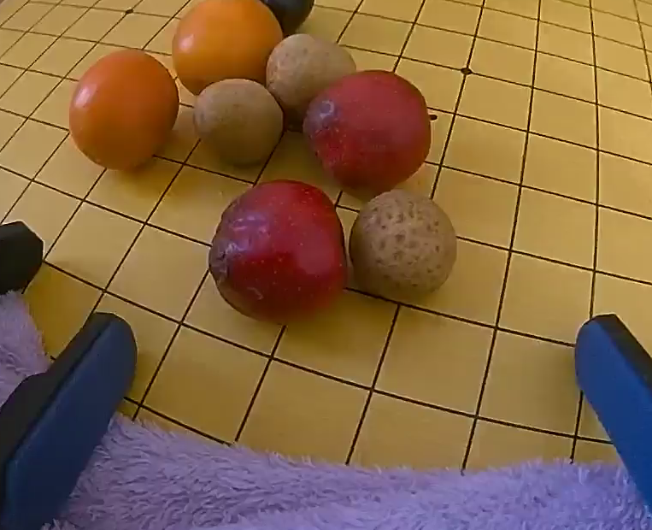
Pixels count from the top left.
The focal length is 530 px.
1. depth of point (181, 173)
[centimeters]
Somewhere near 14.7 centimeters.
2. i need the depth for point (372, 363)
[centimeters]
11.7 centimeters.
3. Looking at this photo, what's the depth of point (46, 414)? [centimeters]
It's about 7.3 centimeters away.
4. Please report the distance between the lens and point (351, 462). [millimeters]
It's roughly 106 millimeters from the lens.
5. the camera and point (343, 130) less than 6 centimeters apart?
No.
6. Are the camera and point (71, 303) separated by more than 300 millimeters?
No.
